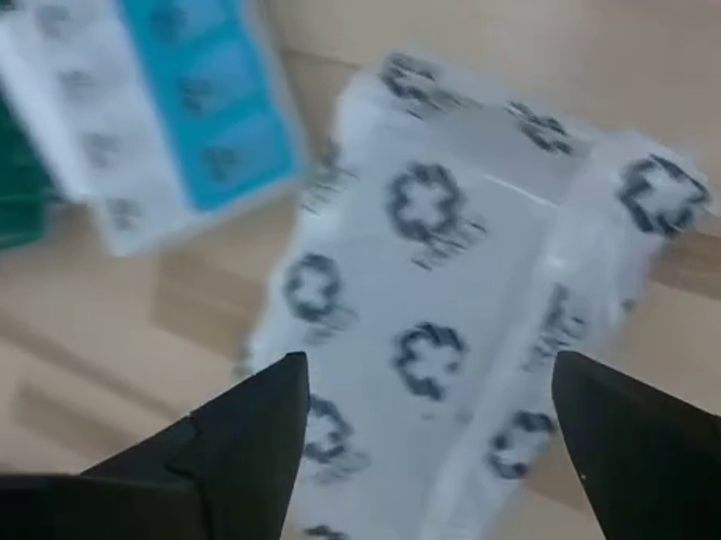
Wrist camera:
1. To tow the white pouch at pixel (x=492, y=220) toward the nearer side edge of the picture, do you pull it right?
yes
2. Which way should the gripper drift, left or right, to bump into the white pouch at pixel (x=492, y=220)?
right
